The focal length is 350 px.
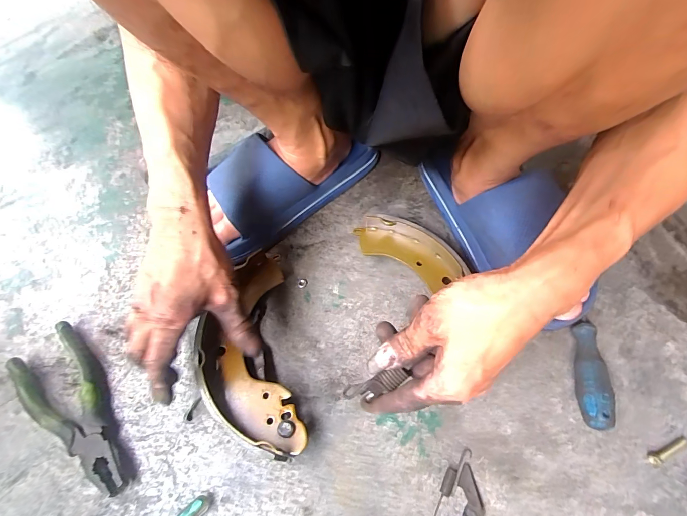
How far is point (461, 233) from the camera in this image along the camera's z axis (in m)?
0.414

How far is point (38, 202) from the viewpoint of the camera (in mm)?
534

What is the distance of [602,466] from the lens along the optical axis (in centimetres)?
29.0

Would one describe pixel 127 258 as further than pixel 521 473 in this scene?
Yes

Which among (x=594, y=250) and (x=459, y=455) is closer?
(x=594, y=250)

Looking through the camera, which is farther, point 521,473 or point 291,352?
point 291,352

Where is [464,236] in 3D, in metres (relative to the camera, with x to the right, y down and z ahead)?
(0.143, -0.024, 0.409)

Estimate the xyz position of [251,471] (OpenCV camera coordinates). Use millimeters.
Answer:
(-82, 192, 315)

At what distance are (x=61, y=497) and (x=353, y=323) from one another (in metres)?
0.305

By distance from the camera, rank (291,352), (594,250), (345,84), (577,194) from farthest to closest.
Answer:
(291,352) > (345,84) > (577,194) > (594,250)

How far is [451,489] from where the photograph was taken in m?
0.287

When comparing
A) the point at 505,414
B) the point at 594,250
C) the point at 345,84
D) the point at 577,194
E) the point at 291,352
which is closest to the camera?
the point at 594,250

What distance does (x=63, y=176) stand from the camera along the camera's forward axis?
55.5cm

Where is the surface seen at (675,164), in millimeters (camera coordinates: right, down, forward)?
(209, -59, 217)

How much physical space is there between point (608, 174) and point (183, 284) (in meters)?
0.328

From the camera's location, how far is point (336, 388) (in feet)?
1.141

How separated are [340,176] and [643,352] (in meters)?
0.384

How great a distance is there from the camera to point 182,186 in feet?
0.994

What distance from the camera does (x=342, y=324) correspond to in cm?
38.5

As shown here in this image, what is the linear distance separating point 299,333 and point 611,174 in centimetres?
30.6

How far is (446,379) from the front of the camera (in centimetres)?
22.6

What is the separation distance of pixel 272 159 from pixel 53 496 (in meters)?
0.384

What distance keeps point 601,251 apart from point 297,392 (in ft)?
0.927
